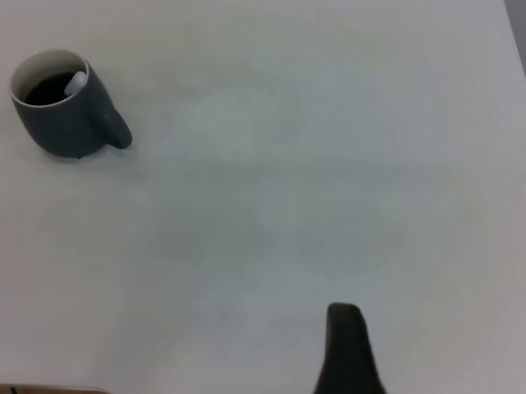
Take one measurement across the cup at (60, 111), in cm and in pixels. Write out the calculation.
Real span: about 9.2 cm
Opposite edges: (27, 131), (103, 87)
Span in pixels = sqrt((103 - 27)^2 + (131 - 87)^2) = 88 px
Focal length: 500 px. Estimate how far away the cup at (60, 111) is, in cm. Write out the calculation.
Depth = focal length * real span / span in pixels = 500 * 9.2 / 88 = 52.3 cm
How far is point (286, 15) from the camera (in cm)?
68.4
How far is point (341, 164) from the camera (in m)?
0.565
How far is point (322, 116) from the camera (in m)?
0.598
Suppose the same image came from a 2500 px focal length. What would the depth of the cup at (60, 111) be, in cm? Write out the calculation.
Depth = focal length * real span / span in pixels = 2500 * 9.2 / 88 = 261.4 cm
